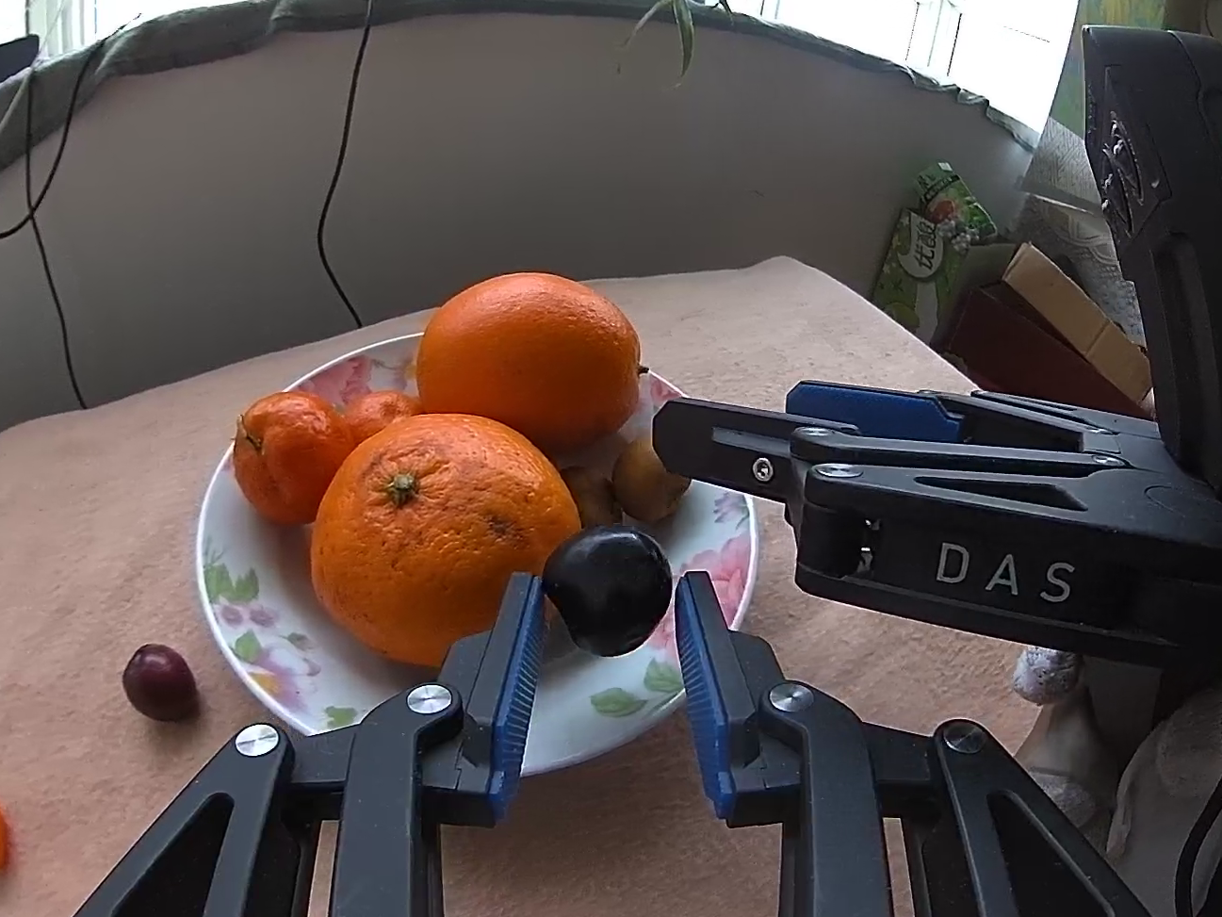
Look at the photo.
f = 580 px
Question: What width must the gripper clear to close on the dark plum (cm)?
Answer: 2.5

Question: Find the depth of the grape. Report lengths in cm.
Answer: 12.1

